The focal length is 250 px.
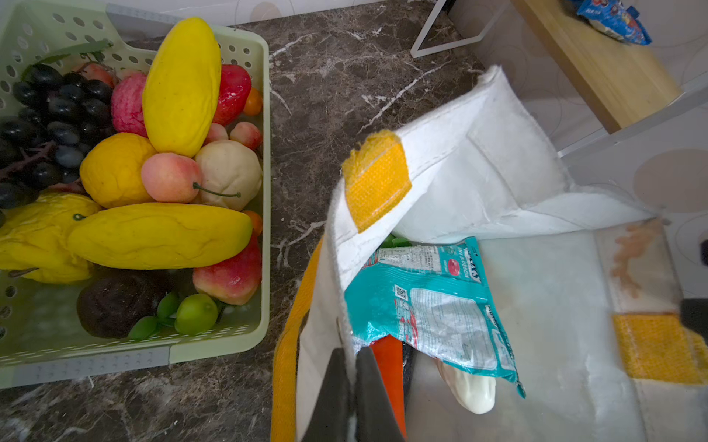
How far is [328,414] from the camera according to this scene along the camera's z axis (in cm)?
6.2

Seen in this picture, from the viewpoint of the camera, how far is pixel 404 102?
16.45 inches

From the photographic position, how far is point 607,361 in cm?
16.4

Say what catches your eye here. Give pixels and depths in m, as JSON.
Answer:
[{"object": "teal snack packet", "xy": [429, 306], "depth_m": 0.200}]

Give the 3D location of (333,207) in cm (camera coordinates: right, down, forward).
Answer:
(-0.8, -0.5, 10.3)

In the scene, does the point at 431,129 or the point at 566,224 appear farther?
the point at 566,224

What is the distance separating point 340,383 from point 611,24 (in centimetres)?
48.5

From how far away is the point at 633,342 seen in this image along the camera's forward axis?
0.500ft

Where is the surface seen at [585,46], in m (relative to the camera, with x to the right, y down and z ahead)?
(0.284, -0.197, 0.299)

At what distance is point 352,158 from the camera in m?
0.106

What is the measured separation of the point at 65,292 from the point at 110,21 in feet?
0.793

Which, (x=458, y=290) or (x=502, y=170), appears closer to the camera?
(x=502, y=170)

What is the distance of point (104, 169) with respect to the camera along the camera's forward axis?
200mm

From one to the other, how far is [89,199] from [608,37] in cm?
61.1

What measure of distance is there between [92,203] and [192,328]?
0.133m

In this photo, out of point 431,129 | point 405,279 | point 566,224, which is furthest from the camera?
point 405,279

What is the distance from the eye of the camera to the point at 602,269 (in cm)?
16.0

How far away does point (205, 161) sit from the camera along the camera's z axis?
9.04 inches
